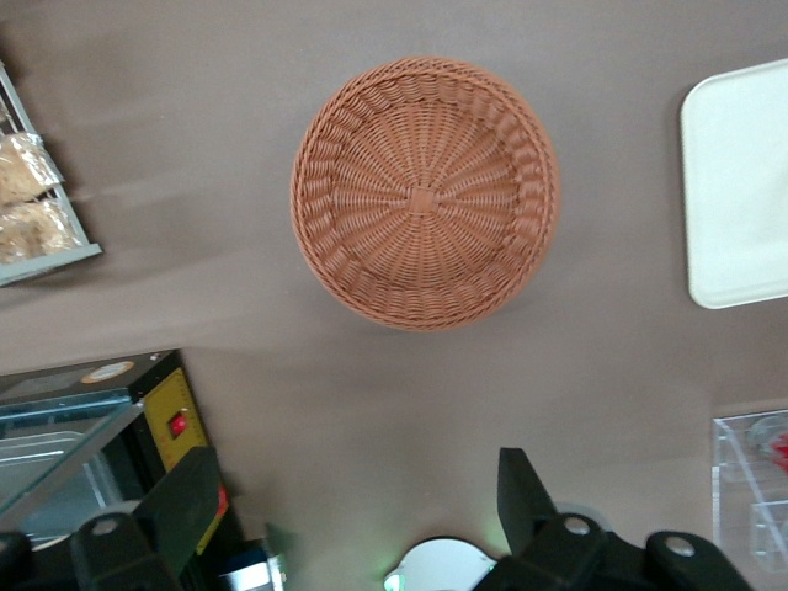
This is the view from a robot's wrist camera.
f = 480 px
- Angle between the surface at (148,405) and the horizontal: 89°
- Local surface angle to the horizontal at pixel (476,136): 2°
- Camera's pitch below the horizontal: 73°
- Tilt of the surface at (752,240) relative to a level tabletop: 1°
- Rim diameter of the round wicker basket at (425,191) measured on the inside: 0.275 m
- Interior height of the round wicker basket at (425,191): 0.046 m
